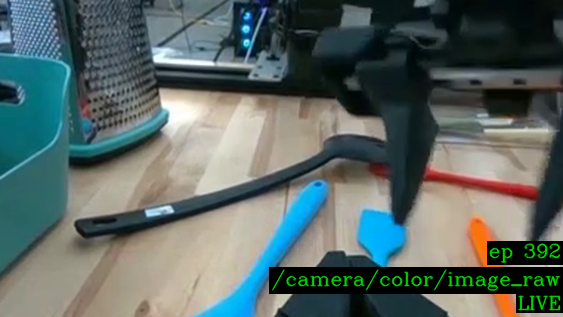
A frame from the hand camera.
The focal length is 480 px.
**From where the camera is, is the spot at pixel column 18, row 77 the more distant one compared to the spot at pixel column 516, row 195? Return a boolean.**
False

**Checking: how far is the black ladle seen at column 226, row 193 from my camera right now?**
About 44.2 cm

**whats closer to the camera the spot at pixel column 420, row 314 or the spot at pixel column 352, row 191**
The spot at pixel column 420, row 314

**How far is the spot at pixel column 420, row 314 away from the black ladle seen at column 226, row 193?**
About 37.7 cm

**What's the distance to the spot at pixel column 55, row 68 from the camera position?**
About 38.8 cm

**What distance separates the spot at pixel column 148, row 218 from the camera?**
About 39.4 cm

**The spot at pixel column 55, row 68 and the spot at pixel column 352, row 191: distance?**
About 27.8 cm

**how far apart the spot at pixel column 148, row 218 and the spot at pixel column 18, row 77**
About 15.5 cm

